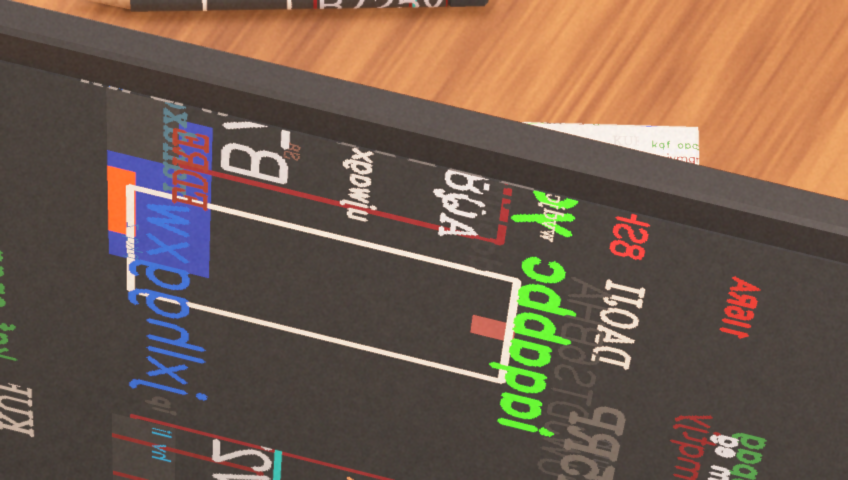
The point at (39, 386) appears at a camera distance of 70.7cm.
Taking depth into account, the point at (90, 405) and the point at (39, 386) are 1.1cm apart.
The distance from the camera to the point at (20, 458) is 73.2cm.
The camera sees the point at (31, 380) at a depth of 70.5cm.
